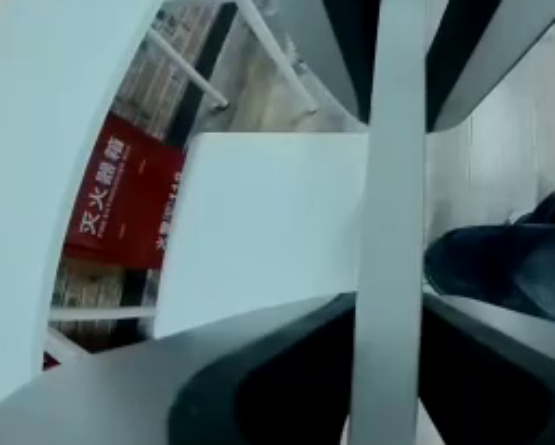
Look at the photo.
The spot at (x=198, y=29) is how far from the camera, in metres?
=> 1.113
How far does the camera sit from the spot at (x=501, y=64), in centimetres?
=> 7.7
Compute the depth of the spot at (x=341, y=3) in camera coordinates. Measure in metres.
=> 0.085
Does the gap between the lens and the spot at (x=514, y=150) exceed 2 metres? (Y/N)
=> N
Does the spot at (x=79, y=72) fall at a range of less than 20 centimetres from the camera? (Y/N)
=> N
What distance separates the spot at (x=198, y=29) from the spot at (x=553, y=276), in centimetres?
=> 128.9
